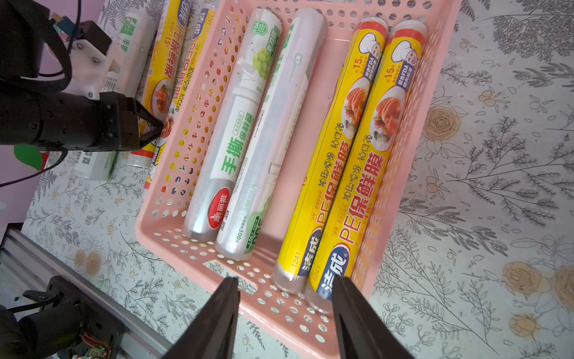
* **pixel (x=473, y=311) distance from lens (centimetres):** 20.0
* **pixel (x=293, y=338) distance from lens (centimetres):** 17.0
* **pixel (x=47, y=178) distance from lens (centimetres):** 44.8
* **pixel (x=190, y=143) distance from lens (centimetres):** 27.3
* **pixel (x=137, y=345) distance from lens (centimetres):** 31.0
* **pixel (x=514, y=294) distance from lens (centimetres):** 19.2
